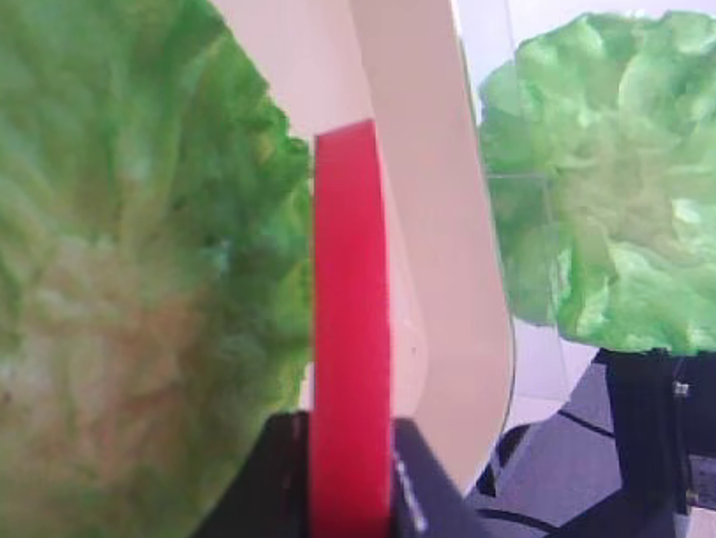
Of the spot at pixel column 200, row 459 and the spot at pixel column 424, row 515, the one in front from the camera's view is the spot at pixel column 424, row 515.
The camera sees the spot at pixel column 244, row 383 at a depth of 16.4 centimetres.
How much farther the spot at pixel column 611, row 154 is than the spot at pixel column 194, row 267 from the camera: 11.2 centimetres.
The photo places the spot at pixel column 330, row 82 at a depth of 21.3 centimetres.
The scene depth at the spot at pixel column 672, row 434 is 45.6 centimetres.
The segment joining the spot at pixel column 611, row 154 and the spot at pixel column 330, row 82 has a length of 9.8 centimetres.
